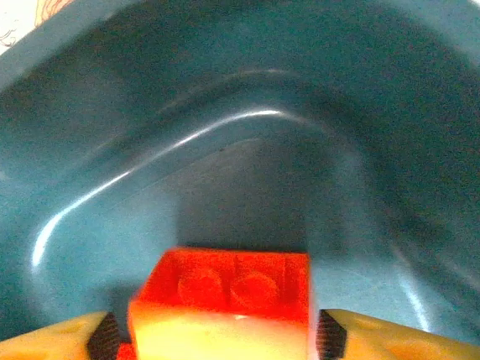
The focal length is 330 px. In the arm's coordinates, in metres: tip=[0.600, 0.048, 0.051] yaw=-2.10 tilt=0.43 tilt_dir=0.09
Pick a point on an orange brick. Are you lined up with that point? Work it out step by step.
Orange brick: at (224, 302)
Where the gripper would land: (218, 325)
Error right in the image ≈ 0.001 m
Error up in the image ≈ 0.008 m
Image right, in the arm's axes = (cos(yaw), sin(yaw)) = (cos(-2.10), sin(-2.10)) = (-0.505, -0.863)
Image up, in the arm's axes = (-sin(yaw), cos(yaw)) = (0.863, -0.505)
Move = error right × image right + error up × image up = 0.001 × (-0.505, -0.863) + 0.008 × (0.863, -0.505) = (0.006, -0.005) m
Goal = tip + move = (0.600, 0.048) + (0.006, -0.005) = (0.606, 0.043) m
Length of the move = √(0.006² + (-0.005)²) = 0.008 m
Lined up (within 0.02 m)? 0.008 < 0.02, so yes
